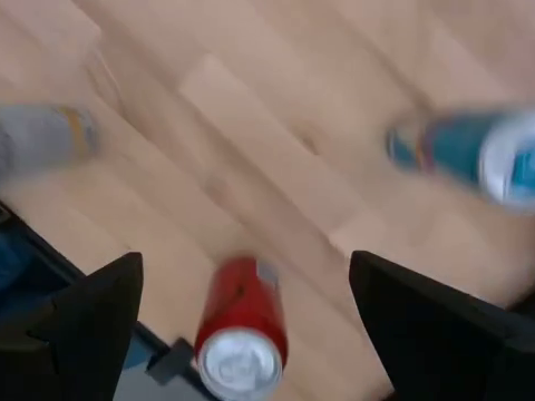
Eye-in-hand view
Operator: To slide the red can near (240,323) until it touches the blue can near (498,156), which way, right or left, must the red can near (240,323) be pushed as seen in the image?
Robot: Right.
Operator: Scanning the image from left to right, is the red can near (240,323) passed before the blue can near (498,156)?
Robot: Yes.
